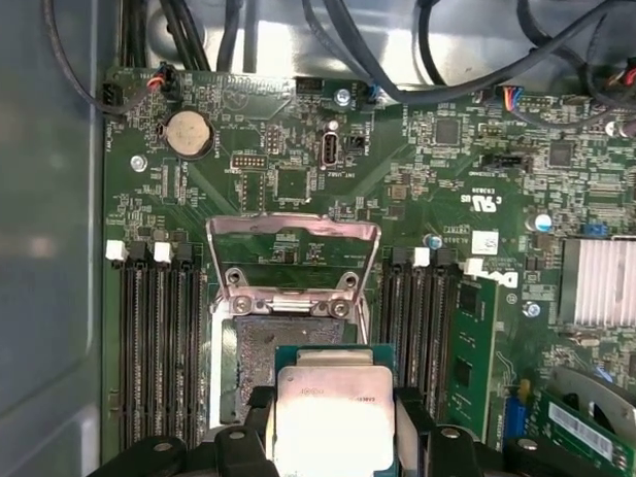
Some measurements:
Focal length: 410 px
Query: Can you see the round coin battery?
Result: yes
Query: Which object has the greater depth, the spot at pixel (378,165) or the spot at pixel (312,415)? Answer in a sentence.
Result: The spot at pixel (378,165) is further.
